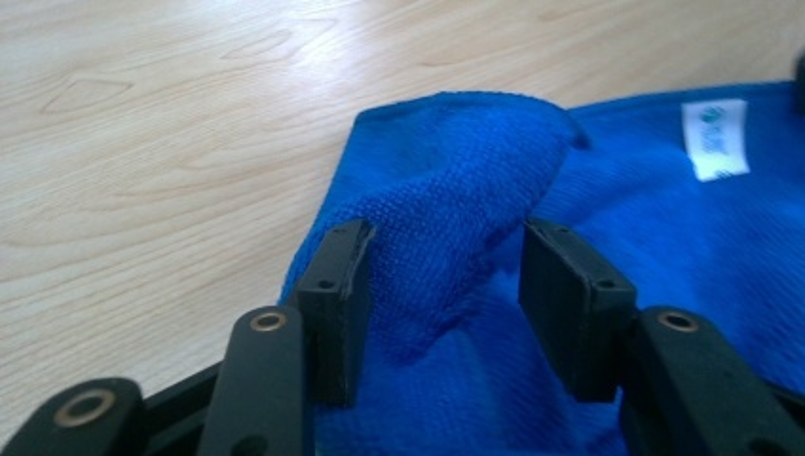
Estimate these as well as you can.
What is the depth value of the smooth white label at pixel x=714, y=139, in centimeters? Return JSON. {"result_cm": 18.7}
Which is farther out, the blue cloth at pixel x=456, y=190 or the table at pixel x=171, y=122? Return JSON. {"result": "table"}
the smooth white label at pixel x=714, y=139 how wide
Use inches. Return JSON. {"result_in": 1.0}
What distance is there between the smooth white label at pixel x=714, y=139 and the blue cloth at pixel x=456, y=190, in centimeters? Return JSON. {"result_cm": 14.9}
